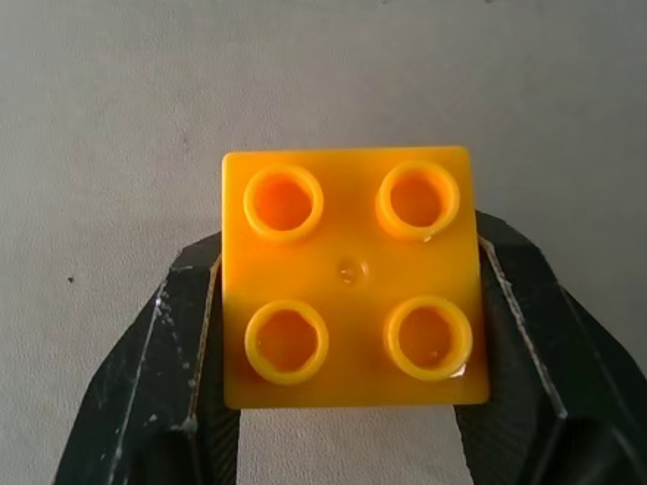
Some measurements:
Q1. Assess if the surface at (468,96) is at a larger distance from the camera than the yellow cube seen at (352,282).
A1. Yes

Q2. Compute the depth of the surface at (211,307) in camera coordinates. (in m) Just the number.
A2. 0.074

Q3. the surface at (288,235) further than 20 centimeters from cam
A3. No

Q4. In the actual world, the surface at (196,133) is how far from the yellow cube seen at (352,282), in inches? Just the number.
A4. 2.1

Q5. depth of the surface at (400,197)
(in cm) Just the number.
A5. 7.9

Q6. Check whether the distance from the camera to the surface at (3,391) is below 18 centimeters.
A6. Yes

